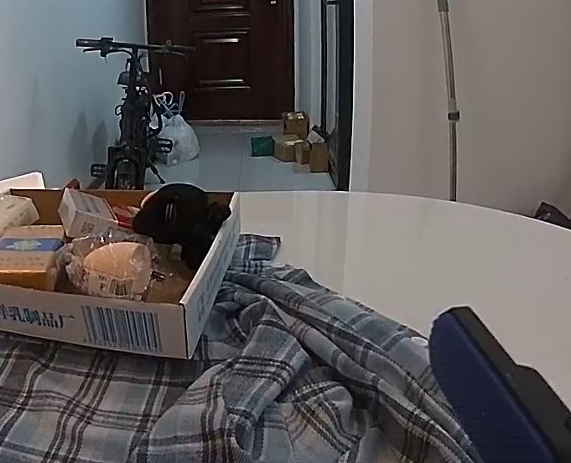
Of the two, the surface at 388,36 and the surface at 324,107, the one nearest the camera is the surface at 388,36.
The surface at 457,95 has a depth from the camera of 154 centimetres.
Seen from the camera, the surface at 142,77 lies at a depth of 248 centimetres.
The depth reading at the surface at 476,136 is 159 centimetres.
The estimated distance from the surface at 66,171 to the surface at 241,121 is 214 centimetres.
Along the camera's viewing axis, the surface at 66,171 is 230 centimetres out.
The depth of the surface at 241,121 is 422 centimetres.
